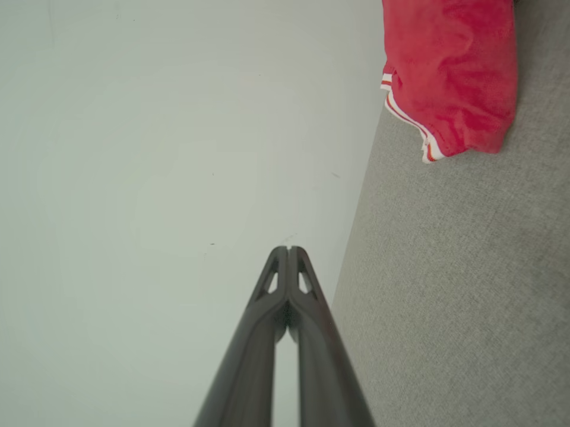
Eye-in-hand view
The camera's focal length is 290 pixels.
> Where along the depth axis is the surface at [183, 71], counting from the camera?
Approximately 523 mm.
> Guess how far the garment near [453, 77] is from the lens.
Approximately 158 mm.
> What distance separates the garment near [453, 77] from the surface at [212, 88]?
Approximately 459 mm.
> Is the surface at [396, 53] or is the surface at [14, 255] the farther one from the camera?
The surface at [14, 255].
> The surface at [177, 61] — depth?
Approximately 518 mm.
